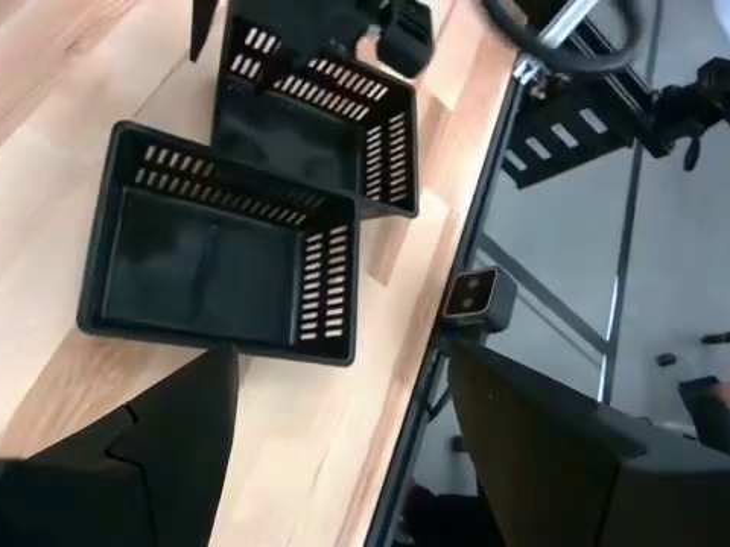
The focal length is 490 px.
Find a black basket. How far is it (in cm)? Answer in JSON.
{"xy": [326, 128], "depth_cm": 40.5}
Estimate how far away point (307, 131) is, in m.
0.395
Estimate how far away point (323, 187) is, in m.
0.314
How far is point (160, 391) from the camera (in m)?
0.079
